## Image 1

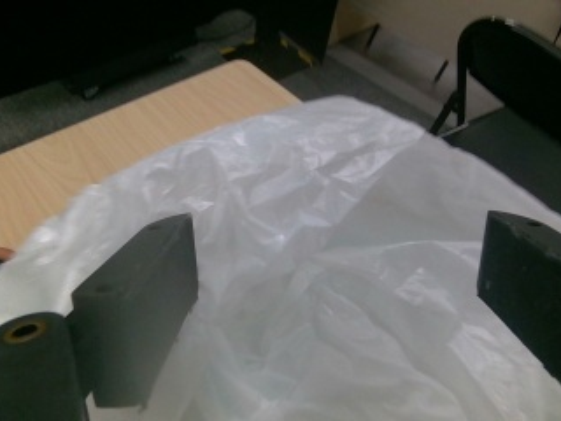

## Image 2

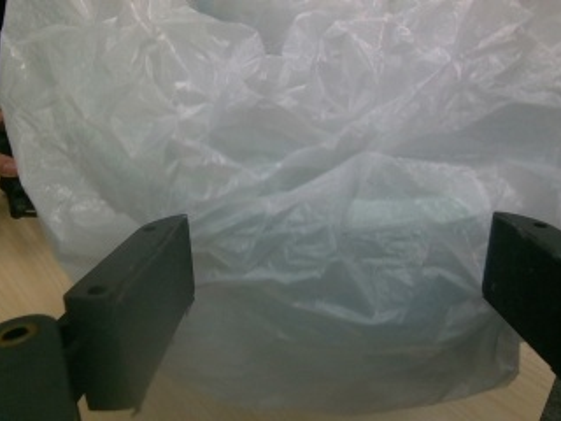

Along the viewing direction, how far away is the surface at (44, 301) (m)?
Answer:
Maybe 0.39 m.
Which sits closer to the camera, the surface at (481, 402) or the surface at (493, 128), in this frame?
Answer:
The surface at (493, 128), by the look of it.
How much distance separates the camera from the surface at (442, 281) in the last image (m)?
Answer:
It's 0.11 m away.
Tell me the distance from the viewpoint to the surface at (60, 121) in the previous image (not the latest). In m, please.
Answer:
Looks like 1.51 m.
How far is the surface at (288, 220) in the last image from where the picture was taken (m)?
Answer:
Roughly 0.11 m from the viewpoint.
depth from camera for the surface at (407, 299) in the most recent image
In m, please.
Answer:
0.11 m or so.
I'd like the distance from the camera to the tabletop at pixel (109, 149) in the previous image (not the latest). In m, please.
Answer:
Close to 0.56 m.
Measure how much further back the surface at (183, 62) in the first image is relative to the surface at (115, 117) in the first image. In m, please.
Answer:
The gap is 1.19 m.
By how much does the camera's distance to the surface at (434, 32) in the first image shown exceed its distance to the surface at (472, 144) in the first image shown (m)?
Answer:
Something like 0.64 m.
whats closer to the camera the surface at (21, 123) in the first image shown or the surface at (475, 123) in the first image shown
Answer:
It looks like the surface at (475, 123) in the first image shown is nearer.
